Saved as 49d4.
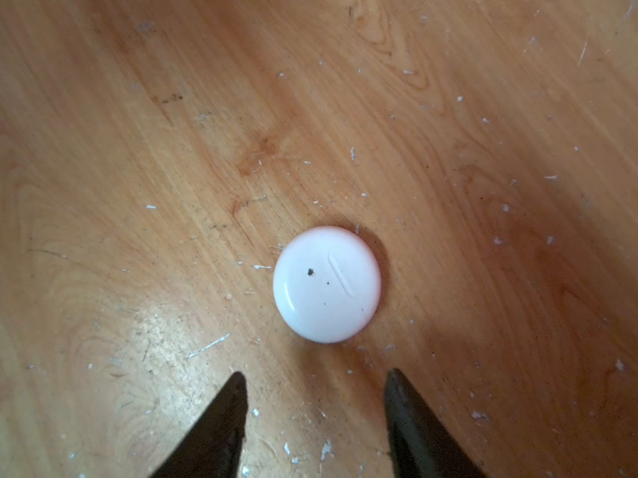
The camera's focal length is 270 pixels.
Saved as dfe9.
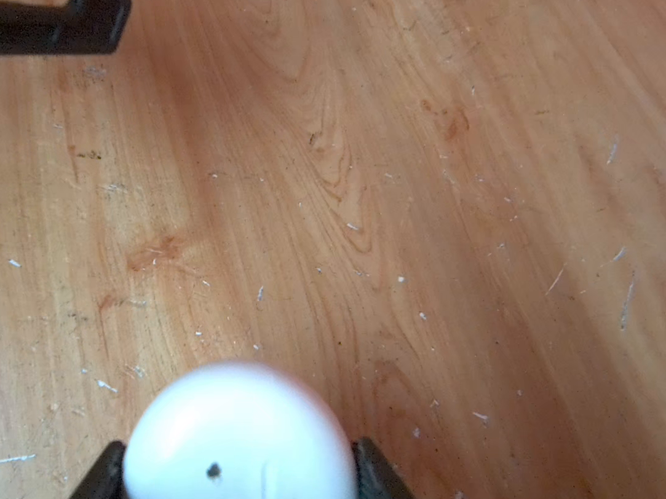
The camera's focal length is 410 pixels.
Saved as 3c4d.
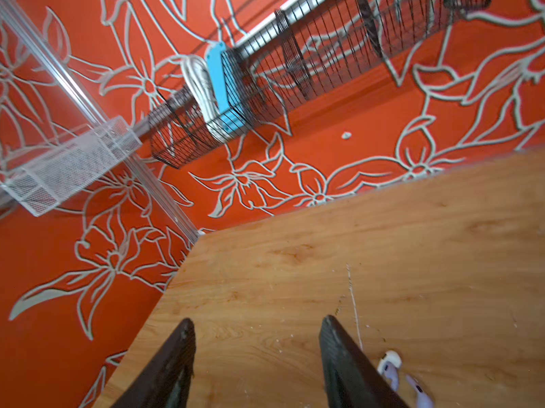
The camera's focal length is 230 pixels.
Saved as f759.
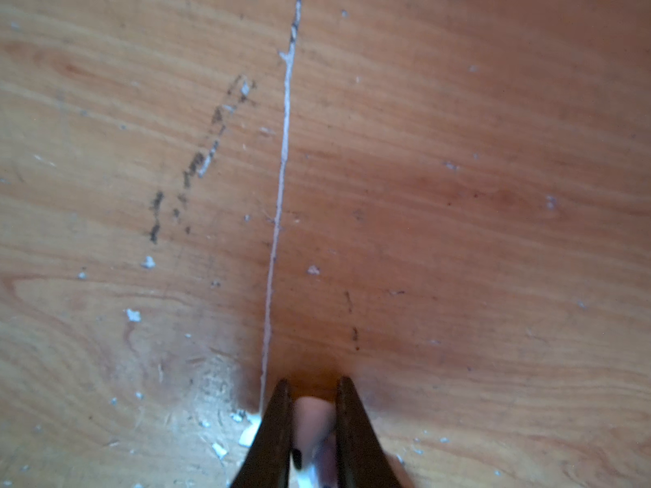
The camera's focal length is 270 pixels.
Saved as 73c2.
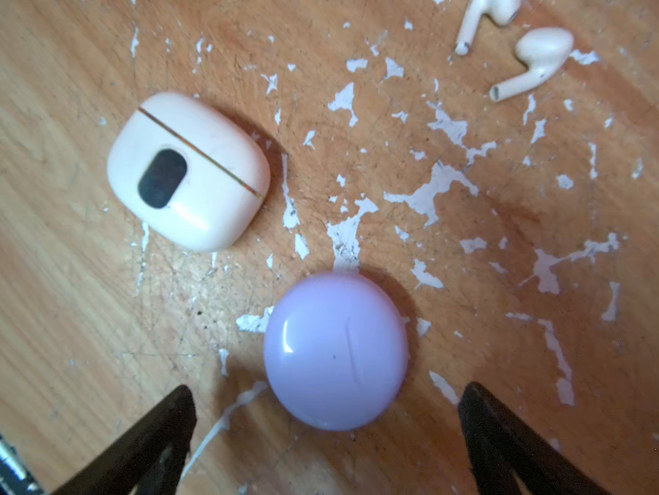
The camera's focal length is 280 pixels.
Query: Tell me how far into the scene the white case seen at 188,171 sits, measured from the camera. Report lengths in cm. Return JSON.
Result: {"result_cm": 9.0}
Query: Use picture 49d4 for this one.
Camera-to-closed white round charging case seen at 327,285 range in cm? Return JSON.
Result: {"result_cm": 11.9}
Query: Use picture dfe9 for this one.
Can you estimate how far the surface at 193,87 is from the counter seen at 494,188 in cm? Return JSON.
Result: {"result_cm": 17.5}
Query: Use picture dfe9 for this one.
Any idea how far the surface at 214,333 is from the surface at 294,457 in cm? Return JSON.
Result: {"result_cm": 10.8}
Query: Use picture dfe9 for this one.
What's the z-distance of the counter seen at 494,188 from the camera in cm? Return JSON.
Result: {"result_cm": 25.4}
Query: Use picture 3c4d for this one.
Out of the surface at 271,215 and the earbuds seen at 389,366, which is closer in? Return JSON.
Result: {"result": "earbuds seen at 389,366"}
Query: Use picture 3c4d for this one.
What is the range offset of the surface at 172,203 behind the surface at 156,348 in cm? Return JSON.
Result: {"result_cm": 29.3}
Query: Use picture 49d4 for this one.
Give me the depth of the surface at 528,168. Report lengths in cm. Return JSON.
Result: {"result_cm": 15.0}
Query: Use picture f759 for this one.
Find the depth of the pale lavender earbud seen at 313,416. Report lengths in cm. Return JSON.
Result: {"result_cm": 9.5}
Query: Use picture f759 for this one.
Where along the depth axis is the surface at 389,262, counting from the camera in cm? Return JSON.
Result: {"result_cm": 9.6}
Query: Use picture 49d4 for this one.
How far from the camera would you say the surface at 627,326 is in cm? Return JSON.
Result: {"result_cm": 13.9}
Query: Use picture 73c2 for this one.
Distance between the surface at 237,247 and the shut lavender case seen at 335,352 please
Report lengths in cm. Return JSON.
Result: {"result_cm": 5.5}
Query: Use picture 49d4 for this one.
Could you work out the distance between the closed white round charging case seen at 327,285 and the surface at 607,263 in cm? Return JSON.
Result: {"result_cm": 15.1}
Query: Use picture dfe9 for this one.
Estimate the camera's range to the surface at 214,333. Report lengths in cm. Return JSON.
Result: {"result_cm": 18.0}
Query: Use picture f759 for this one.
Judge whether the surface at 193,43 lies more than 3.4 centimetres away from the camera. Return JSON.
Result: {"result": true}
